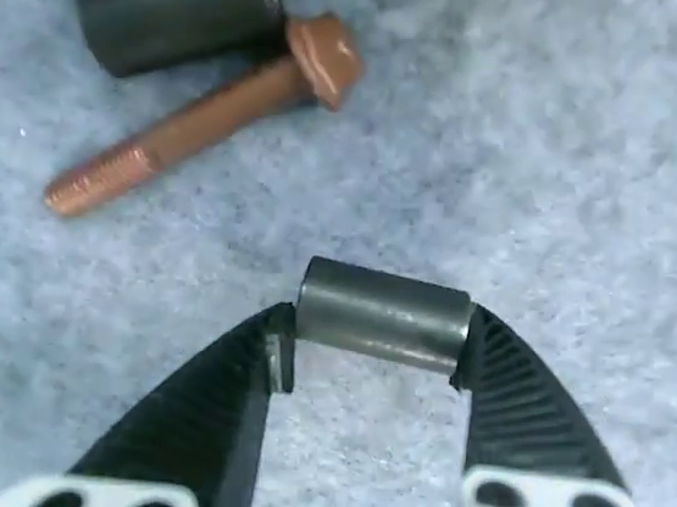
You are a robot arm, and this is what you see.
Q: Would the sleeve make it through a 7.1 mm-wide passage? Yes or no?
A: no
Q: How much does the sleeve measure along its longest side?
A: 35 mm
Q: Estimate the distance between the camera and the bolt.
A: 111 mm
